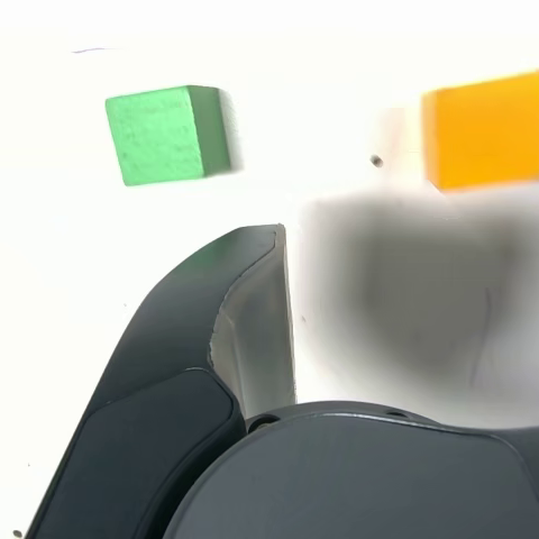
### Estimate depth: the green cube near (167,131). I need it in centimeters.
Estimated at 18.9 cm.

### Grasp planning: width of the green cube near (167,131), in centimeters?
Close to 5.2 cm.

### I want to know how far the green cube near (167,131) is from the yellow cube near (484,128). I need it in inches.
Somewhere around 5.1 in.

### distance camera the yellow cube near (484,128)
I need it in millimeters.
I'd say 167 mm.

